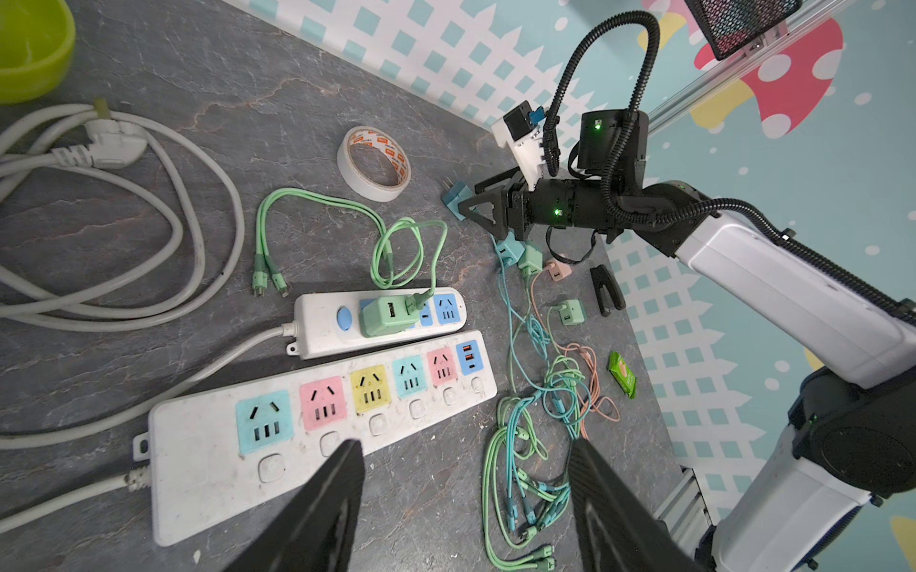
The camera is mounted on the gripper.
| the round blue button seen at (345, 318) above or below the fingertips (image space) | above |
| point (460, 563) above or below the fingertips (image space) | below |
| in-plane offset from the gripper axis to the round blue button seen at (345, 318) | left 10.7 cm; down 7.6 cm |
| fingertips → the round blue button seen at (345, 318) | 22.6 cm |
